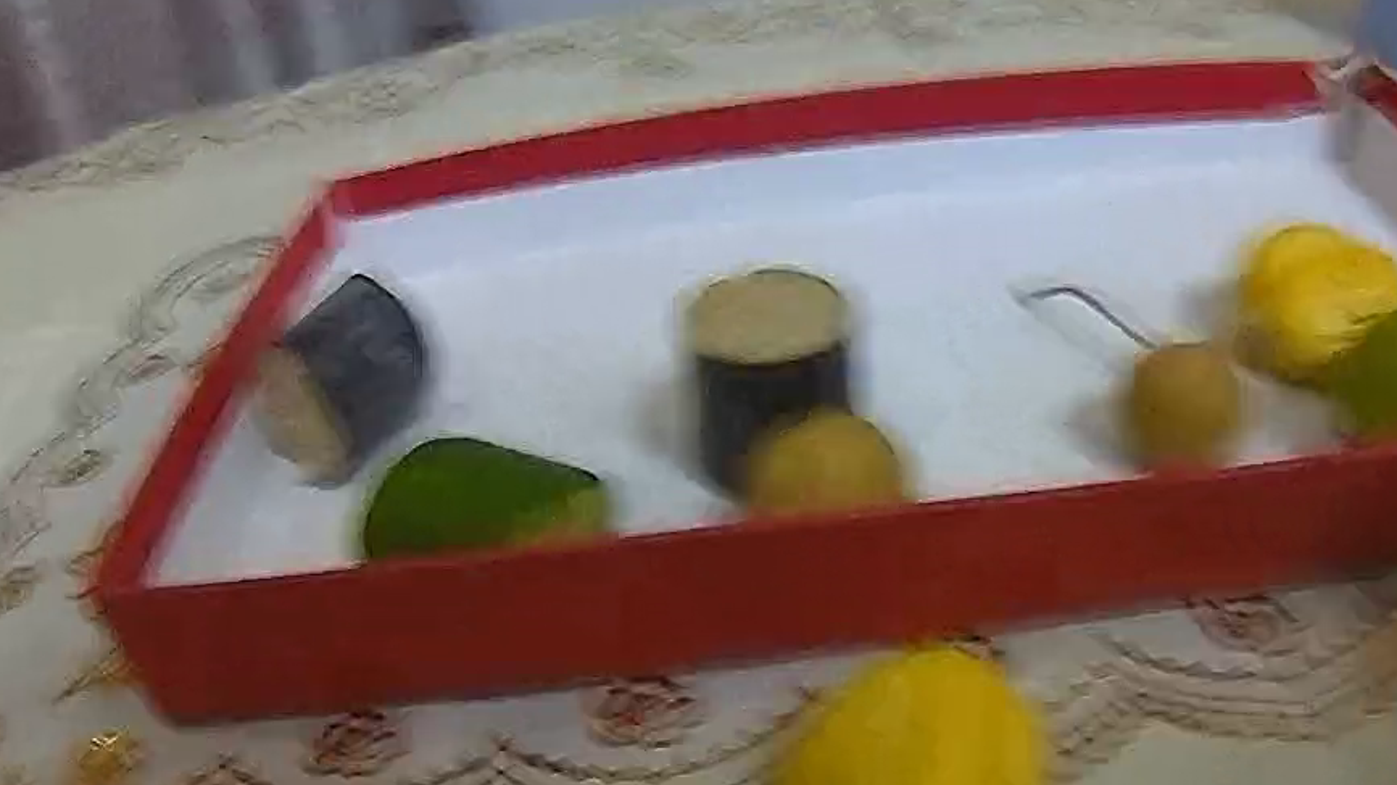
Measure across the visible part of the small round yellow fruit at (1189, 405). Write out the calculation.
Real size ≈ 2.4 cm
Endpoints: (1123, 405), (1243, 405)
Apparent size = 1243 − 1123 = 120 px
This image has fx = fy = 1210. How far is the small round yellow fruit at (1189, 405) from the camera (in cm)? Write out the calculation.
Depth = focal length × real size / apparent size = 1210 × 2.4 / 120 = 24.2 cm
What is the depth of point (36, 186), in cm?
49.1
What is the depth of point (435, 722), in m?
0.200
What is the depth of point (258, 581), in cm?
17.9
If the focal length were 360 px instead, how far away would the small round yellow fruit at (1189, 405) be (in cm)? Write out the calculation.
Depth = focal length × real size / apparent size = 360 × 2.4 / 120 = 7.2 cm
